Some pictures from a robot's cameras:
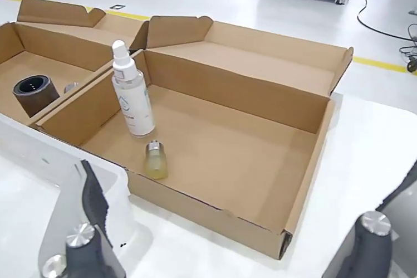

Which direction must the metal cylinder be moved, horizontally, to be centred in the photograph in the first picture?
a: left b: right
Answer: b
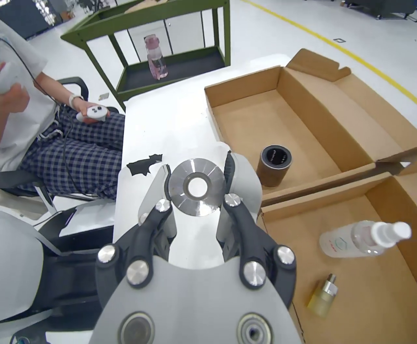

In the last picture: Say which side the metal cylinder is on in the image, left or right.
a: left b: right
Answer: b
